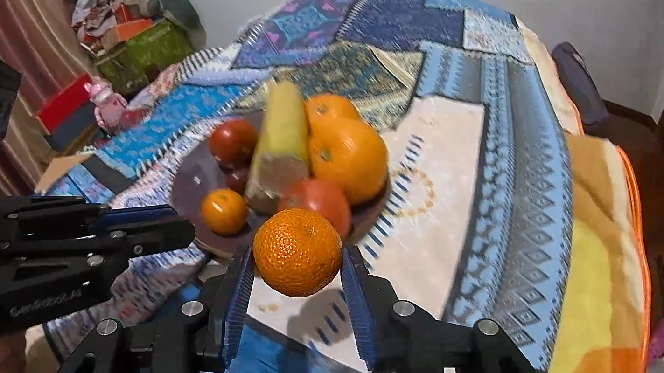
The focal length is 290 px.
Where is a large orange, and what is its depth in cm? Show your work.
Pixel: (296, 246)
Opposite edges: (266, 221), (328, 283)
Apparent size = √((328 - 266)² + (283 - 221)²) = 88 px
Physical size ≈ 3.5 cm
Depth = focal length · physical size / apparent size = 290 · 3.5 / 88 = 11.5 cm
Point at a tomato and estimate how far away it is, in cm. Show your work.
Pixel: (319, 196)
Opposite edges: (287, 189), (350, 216)
Apparent size = √((350 - 287)² + (216 - 189)²) = 69 px
Physical size ≈ 4.3 cm
Depth = focal length · physical size / apparent size = 290 · 4.3 / 69 = 18.1 cm
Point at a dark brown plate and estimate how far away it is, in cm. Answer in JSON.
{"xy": [200, 175], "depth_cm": 27.0}
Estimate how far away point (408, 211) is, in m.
0.212
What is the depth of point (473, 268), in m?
0.161
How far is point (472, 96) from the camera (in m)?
0.279
